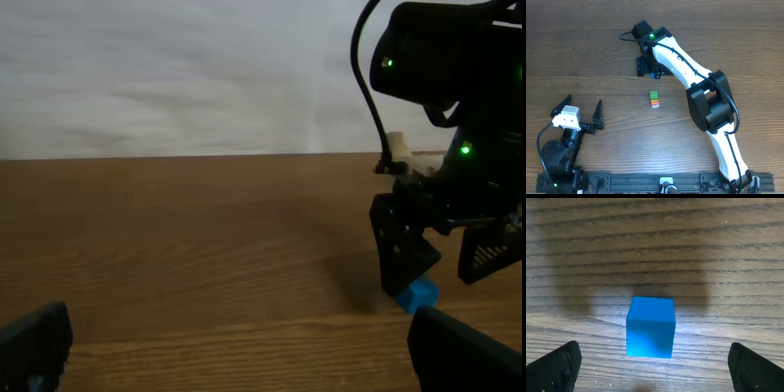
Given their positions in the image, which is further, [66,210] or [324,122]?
[324,122]

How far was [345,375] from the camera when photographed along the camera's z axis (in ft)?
0.94

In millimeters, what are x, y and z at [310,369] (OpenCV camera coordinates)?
(40, 140, 286)

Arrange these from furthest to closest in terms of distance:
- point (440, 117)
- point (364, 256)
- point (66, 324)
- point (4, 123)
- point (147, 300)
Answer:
1. point (4, 123)
2. point (364, 256)
3. point (147, 300)
4. point (440, 117)
5. point (66, 324)

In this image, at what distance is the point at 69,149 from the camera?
22.84 inches

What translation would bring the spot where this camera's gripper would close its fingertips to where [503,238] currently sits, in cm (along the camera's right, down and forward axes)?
(17.9, -0.6, 16.5)

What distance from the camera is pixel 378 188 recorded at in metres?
0.58

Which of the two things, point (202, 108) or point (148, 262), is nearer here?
point (148, 262)

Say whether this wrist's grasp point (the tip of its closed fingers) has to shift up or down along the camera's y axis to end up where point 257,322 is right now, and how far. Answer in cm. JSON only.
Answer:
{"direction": "down", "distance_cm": 8.0}

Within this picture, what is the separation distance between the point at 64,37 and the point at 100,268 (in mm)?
356

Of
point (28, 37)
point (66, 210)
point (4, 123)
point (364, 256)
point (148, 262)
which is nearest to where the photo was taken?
point (148, 262)

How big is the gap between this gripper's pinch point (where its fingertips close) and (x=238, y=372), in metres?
0.21

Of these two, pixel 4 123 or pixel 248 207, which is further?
pixel 4 123

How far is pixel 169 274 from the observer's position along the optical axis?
36.6 cm

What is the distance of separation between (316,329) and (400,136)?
0.20m

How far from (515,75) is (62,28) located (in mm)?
542

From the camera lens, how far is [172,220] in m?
0.45

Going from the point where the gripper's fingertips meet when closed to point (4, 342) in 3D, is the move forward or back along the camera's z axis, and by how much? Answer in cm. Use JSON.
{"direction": "back", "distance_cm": 2.7}

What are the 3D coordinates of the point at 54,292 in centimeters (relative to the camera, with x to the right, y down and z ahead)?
(-20.1, 9.4, 32.8)

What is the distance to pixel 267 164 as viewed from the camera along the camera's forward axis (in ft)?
2.06

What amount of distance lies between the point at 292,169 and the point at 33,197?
404 mm

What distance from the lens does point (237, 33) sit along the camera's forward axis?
1.804ft

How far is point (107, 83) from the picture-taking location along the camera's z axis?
0.54 m

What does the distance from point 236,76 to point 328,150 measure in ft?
0.77

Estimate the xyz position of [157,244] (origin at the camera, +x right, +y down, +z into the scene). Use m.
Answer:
(-0.121, 0.057, 0.407)

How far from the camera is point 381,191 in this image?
22.69 inches

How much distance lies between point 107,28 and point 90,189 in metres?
0.24
